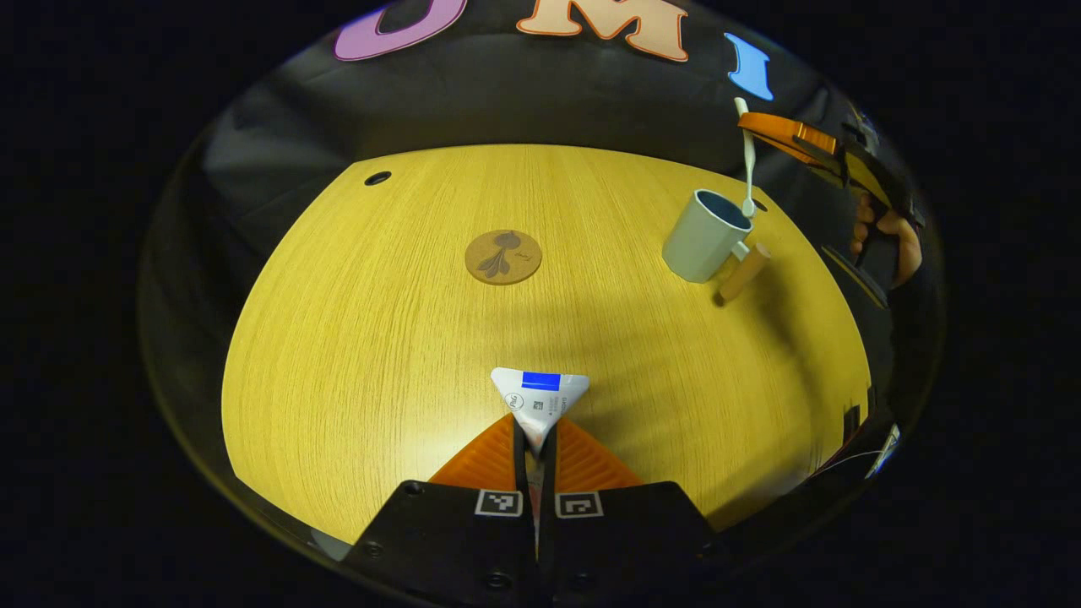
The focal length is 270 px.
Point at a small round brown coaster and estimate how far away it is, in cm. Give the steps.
Pixel: (504, 250)
Edge pixels: (465, 257), (540, 257)
Span in pixels = 540 - 465 = 75 px
Physical span ~ 7.0 cm
Distance from the camera = focal length * physical span / span in pixels = 270 * 7.0 / 75 = 25.2 cm
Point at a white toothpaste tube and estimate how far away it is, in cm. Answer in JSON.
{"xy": [542, 395], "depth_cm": 12.6}
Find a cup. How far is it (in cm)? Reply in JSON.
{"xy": [711, 229], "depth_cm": 19.9}
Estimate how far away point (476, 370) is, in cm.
18.6
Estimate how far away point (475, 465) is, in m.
0.09
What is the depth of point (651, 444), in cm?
16.2
